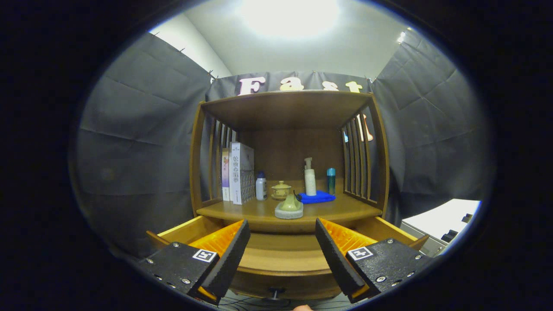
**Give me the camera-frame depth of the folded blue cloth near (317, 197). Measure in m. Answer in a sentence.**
It's about 0.489 m away.

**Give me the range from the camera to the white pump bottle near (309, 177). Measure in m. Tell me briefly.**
Roughly 0.572 m from the viewpoint.

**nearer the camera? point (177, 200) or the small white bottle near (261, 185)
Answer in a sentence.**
The small white bottle near (261, 185) is the nearer one.

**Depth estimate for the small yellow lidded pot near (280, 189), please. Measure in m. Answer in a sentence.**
The small yellow lidded pot near (280, 189) sits about 0.537 m away.

